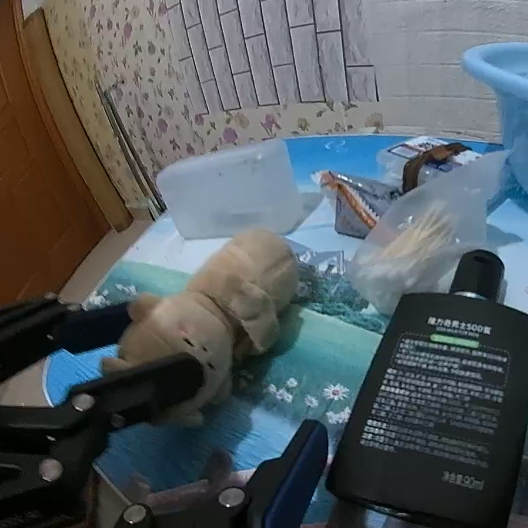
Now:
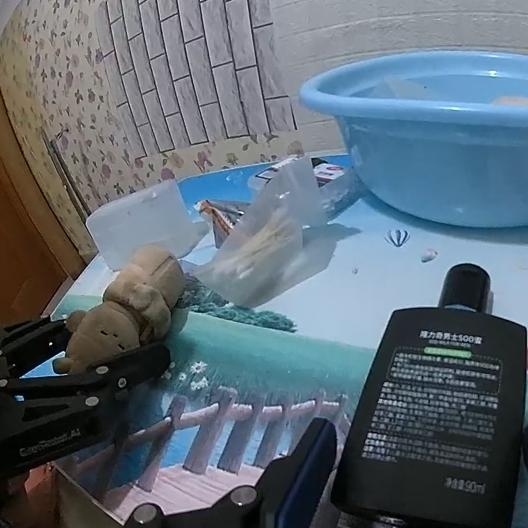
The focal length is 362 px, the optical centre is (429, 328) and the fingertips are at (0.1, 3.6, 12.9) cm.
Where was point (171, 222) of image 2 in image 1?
[274, 190]
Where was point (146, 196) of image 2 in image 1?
[246, 156]
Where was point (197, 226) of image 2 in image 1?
[304, 198]
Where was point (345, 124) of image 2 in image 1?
[515, 108]
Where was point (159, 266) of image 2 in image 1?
[276, 262]
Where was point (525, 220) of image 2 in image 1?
out of view
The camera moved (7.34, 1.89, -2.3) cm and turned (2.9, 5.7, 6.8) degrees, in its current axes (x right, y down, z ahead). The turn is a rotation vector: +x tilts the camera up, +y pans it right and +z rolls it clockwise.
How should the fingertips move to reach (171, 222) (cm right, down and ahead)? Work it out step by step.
Match in image 1: (274, 190)
Lens distortion: too large to triangulate
Depth by eye ≈ 21.7 cm
Right of the camera ≈ -19.8 cm
Down from the camera ≈ -8.2 cm
From the fingertips = (right, down, depth) - fingertips = (-19.8, -8.2, 21.7) - (0.1, 3.6, 12.9) = (-19.9, -11.8, 8.8) cm
Between the fingers? no
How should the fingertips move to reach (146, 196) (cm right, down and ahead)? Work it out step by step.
Match in image 1: (246, 156)
Lens distortion: too large to triangulate
Depth by eye ≈ 19.3 cm
Right of the camera ≈ -21.0 cm
Down from the camera ≈ -9.8 cm
From the fingertips = (right, down, depth) - fingertips = (-21.0, -9.8, 19.3) - (0.1, 3.6, 12.9) = (-21.1, -13.4, 6.4) cm
Between the fingers? no
